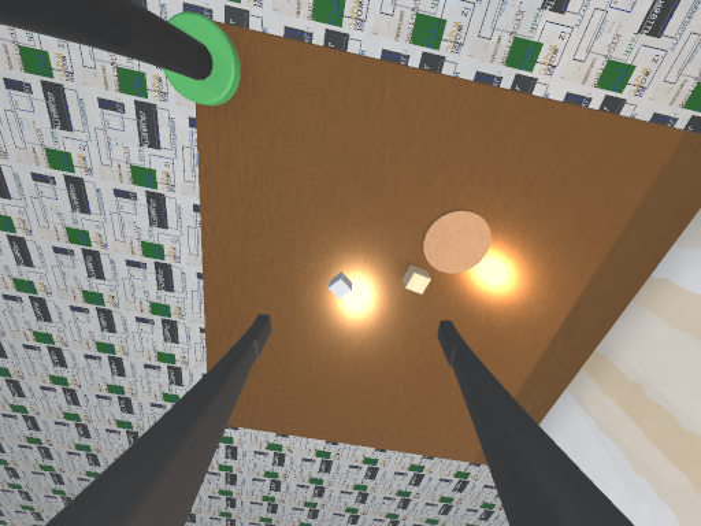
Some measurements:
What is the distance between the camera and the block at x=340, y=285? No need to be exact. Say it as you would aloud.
seventeen inches
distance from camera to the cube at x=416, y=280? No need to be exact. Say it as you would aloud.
sixteen inches
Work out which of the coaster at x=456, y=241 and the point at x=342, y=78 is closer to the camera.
the point at x=342, y=78
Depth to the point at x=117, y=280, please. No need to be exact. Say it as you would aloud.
fifty-three inches
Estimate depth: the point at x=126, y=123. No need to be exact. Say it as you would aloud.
forty-one inches
